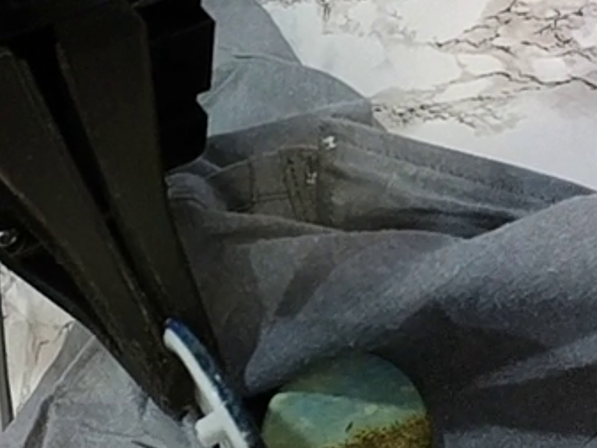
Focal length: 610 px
Pixel (x=220, y=225) to pixel (x=224, y=425), how far?
1) 0.045 metres
2) 0.076 metres
2)
Please compare pixel (x=224, y=425) and pixel (x=417, y=417) and say which is nearer to the camera.
1) pixel (x=224, y=425)
2) pixel (x=417, y=417)
1)
which is nearer, pixel (x=220, y=225) or pixel (x=94, y=82)
1) pixel (x=220, y=225)
2) pixel (x=94, y=82)
2)
I want to know how far pixel (x=381, y=340) is from the camera.
1) 0.058 metres
2) 0.243 metres
3) 0.029 metres
4) 0.119 metres
4)
Depth reading at pixel (x=450, y=278)?
1) 0.222 metres
2) 0.115 metres
3) 0.427 metres
2)
